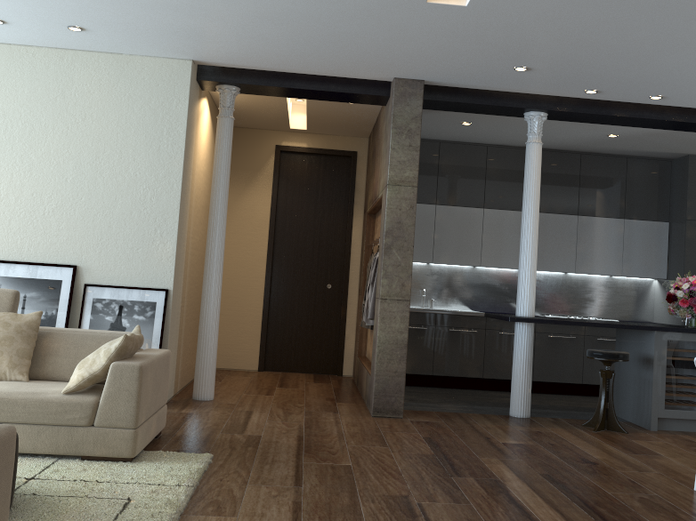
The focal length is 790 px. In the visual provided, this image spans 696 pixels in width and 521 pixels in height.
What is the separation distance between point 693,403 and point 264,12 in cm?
505

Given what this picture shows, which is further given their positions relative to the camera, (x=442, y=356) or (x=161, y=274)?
(x=442, y=356)

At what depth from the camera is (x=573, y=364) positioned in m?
9.28

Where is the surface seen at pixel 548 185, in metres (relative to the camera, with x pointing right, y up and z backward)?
(2.51, 0.94, -9.76)

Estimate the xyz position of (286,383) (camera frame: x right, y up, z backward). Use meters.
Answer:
(-0.68, -1.35, -8.77)

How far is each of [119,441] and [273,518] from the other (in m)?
1.29

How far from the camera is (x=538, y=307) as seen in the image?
1008 cm

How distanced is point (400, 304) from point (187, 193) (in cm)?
217

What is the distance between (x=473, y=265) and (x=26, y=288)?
5.17 metres

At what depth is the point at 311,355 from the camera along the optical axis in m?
9.87

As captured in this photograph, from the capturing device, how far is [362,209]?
9.87 metres

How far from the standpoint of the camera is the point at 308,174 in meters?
9.94

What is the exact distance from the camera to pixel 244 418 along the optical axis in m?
6.43

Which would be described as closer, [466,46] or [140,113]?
[466,46]

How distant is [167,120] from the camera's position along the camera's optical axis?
6.87 m

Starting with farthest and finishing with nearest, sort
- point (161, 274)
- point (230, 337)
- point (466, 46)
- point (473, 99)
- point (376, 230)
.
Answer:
point (230, 337) → point (376, 230) → point (473, 99) → point (161, 274) → point (466, 46)

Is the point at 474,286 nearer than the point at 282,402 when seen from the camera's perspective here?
No

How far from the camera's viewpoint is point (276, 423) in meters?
6.27

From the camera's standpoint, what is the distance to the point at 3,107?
6.80 metres

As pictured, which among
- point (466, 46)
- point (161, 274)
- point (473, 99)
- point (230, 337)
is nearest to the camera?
point (466, 46)

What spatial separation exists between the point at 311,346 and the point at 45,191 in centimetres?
408

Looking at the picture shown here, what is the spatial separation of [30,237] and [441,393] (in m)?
4.54

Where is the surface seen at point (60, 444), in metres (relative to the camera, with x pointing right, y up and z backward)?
(-1.63, -1.04, -4.59)
